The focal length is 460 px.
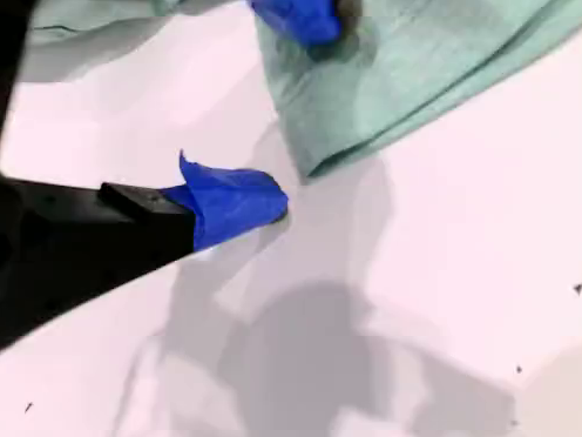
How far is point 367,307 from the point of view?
0.297 ft

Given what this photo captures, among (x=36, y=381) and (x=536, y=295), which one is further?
(x=36, y=381)

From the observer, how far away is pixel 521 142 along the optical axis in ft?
0.27

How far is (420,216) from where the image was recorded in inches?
3.52

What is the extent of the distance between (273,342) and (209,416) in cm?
2.5

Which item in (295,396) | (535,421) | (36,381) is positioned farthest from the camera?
(36,381)

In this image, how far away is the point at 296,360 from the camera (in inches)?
3.82

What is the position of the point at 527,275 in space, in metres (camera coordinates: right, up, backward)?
(0.039, -0.009, -0.075)

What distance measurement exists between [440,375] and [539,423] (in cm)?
1.6

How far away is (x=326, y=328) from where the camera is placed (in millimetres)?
95

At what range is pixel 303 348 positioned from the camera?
0.318ft

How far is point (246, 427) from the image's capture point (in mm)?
100

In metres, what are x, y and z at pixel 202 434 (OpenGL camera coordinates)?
(-0.021, -0.050, -0.107)

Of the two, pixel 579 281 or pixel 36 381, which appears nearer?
pixel 579 281

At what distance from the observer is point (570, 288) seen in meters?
0.07

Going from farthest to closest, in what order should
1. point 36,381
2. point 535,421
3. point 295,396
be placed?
1. point 36,381
2. point 295,396
3. point 535,421

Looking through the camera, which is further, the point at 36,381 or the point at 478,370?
the point at 36,381

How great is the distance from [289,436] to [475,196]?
0.06m

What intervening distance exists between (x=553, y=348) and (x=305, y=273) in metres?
0.05

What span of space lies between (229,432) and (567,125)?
0.300 ft

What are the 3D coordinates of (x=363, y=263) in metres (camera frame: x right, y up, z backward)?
(0.015, -0.009, -0.094)

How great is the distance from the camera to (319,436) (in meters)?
0.09

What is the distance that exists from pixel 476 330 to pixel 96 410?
110 mm
